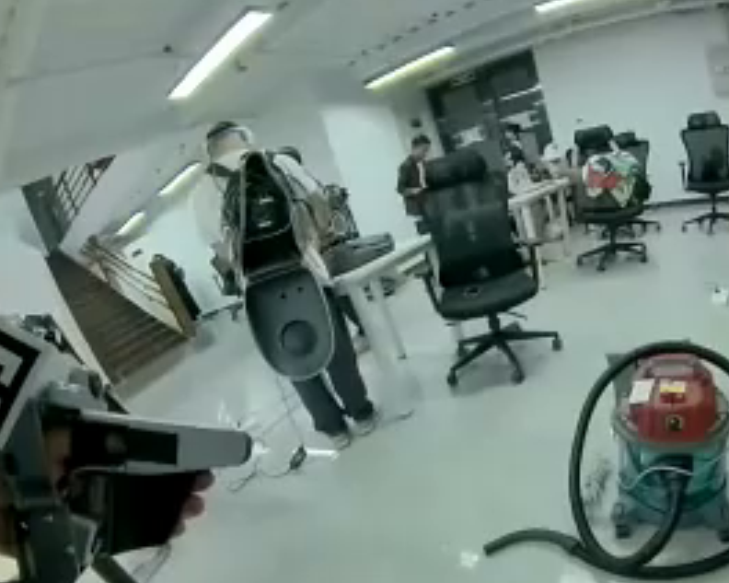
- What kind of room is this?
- An office or workspace
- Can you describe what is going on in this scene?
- Several people are in a bright room with pale walls, white tables and black office chairs. One person stands with their back to the camera, wearing a bulky backpack with equipment attached. A staircase is on the left, and a red and teal machine with a black hose is on the floor at the right.
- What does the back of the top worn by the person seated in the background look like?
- A multicoloured pattern with white, red, green and black
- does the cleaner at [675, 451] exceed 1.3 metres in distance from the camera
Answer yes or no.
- no
